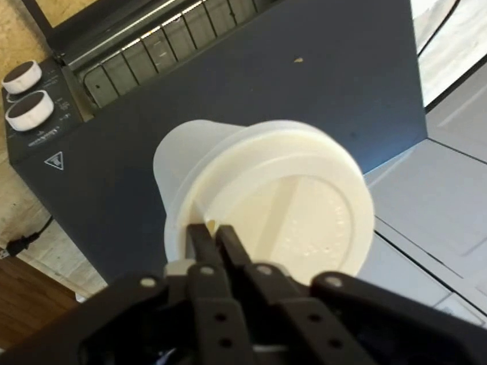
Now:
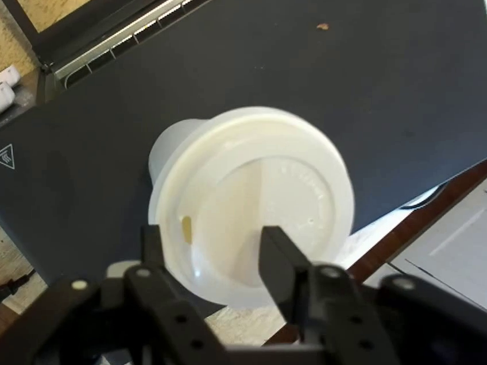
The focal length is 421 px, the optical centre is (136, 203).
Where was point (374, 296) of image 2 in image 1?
on the gripper
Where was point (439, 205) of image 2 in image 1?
hidden
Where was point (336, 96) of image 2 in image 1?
[305, 109]
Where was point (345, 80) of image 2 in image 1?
[312, 98]
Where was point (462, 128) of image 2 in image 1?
[391, 130]
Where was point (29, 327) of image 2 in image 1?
on the gripper
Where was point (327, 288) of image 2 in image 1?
on the gripper
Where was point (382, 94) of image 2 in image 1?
[337, 108]
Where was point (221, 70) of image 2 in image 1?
[222, 93]
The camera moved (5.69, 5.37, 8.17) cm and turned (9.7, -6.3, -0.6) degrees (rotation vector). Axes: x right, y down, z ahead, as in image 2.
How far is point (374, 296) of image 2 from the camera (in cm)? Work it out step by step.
In image 1: it moves with the camera, so can't triangulate
Depth by eye ≈ 12.1 cm
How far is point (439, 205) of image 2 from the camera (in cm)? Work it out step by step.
In image 1: hidden, so can't triangulate
Depth by eye ≈ 161.7 cm
